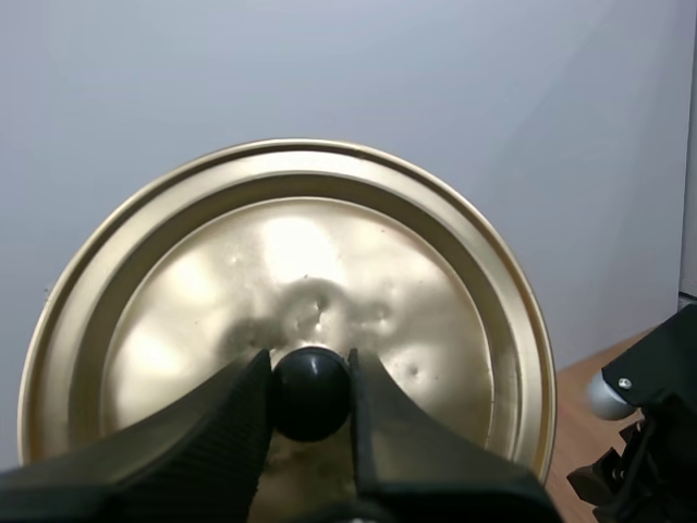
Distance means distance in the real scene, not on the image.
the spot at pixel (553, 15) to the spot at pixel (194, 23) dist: 41 cm.
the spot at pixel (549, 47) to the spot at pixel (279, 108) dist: 34 cm.
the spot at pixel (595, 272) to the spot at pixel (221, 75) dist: 60 cm.
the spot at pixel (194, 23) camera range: 38 cm.
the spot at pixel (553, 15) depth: 50 cm.
